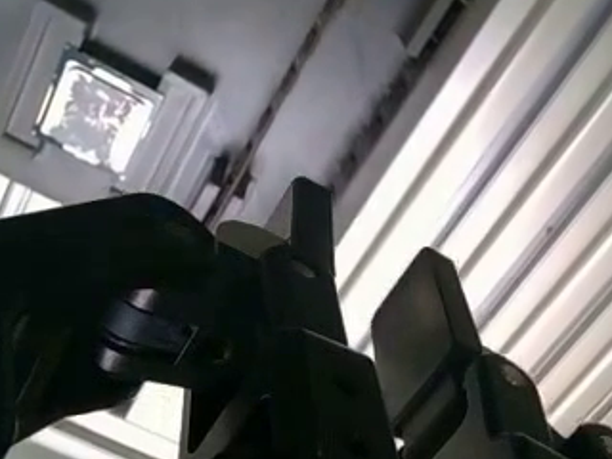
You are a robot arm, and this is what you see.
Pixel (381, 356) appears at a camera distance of fourteen centimetres.
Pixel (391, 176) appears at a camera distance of thirty centimetres.
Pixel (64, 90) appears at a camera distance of twenty-seven centimetres.
